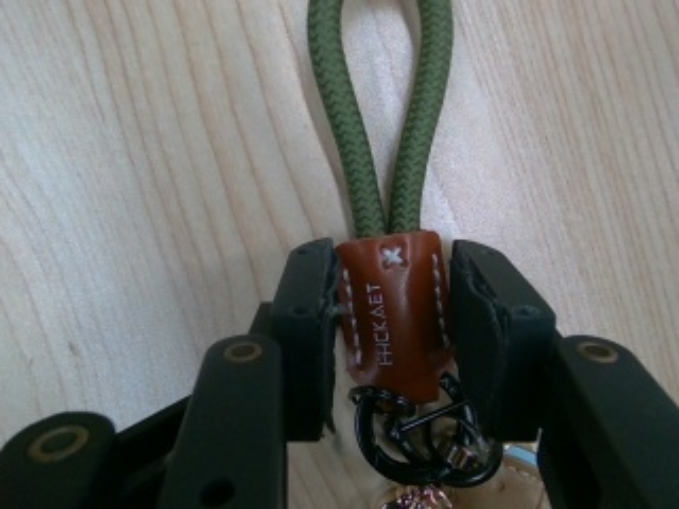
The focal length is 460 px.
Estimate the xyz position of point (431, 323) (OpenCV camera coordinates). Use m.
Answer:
(0.018, 0.013, 0.088)

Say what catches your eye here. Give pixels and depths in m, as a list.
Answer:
- keychain (389, 308): 0.085 m

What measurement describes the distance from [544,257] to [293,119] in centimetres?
6.9

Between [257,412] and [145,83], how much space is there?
0.09 m

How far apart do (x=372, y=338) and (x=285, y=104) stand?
0.193ft

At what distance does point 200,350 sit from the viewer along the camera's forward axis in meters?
0.11

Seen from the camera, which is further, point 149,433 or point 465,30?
point 465,30

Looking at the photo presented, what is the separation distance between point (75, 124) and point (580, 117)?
12.0 cm

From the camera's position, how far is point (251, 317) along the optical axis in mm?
111

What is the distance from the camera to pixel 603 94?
0.357 feet

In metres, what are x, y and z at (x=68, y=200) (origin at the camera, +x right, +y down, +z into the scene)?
(-0.063, -0.013, 0.110)

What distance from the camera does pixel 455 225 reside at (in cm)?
11.0

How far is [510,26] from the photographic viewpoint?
10.8cm

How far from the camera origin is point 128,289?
11.1 cm

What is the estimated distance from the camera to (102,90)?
0.356ft

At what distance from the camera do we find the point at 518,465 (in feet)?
0.29

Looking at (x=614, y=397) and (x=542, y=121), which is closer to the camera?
(x=614, y=397)
